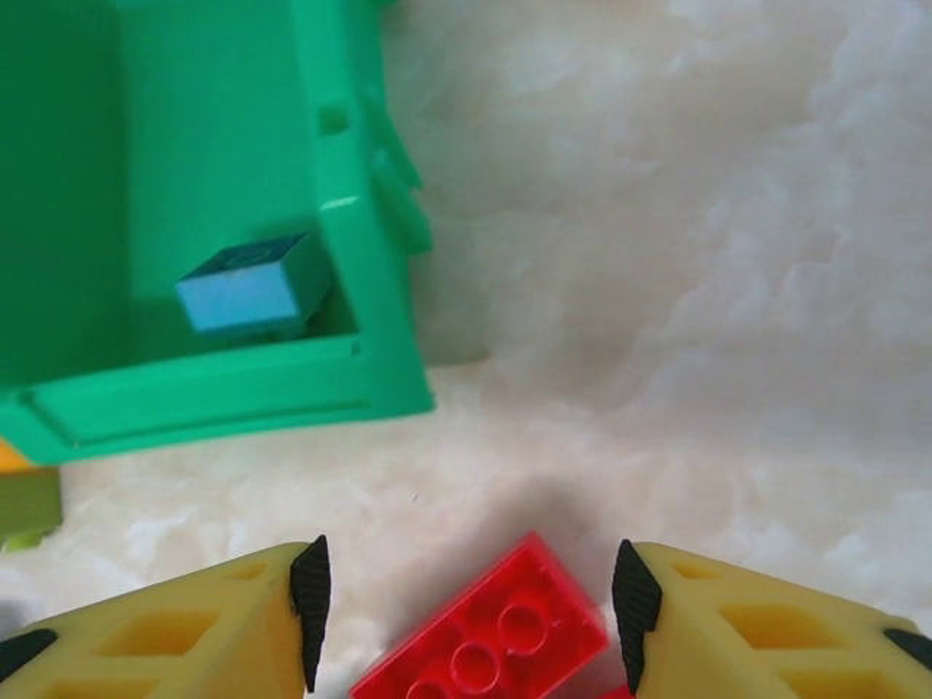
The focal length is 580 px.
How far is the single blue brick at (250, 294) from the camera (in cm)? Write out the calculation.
Actual size ≈ 4.3 cm
Edges: (185, 309), (330, 276)
Size in the image = sqrt((330 - 185)^2 + (309 - 276)^2) = 149 px
Distance from the camera = focal length * actual size / size in the image = 580 * 4.3 / 149 = 16.7 cm
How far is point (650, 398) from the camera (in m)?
0.168
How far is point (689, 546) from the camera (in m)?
0.162
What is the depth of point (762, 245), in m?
0.168
